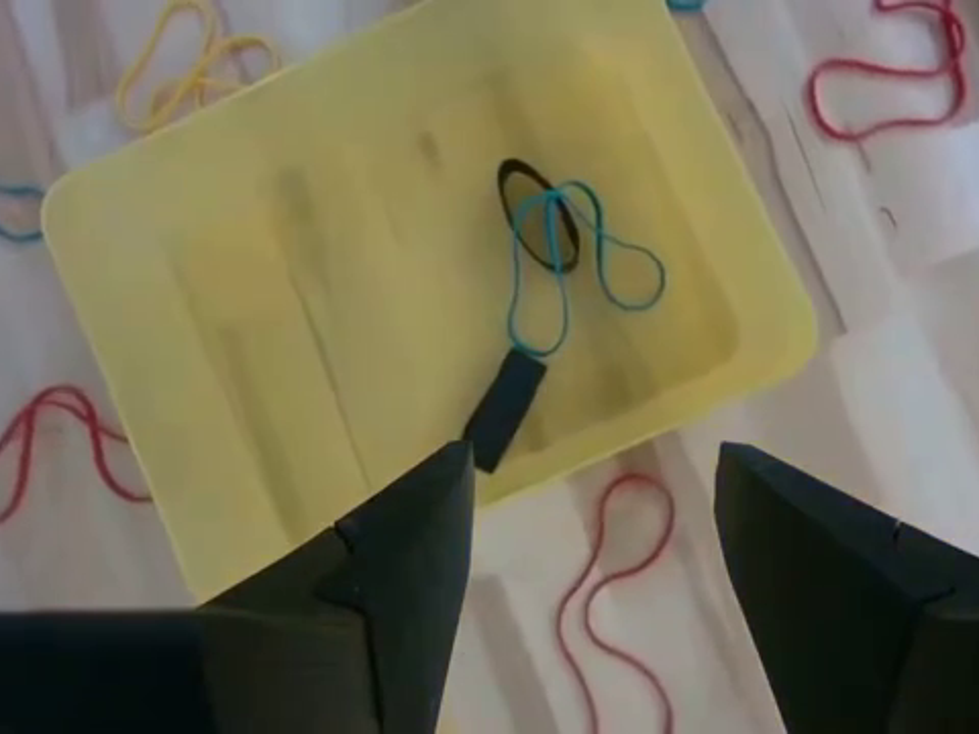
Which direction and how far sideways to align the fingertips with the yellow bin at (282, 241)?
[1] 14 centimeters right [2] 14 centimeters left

2

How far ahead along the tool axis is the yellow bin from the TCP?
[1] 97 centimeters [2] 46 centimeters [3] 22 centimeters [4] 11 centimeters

3

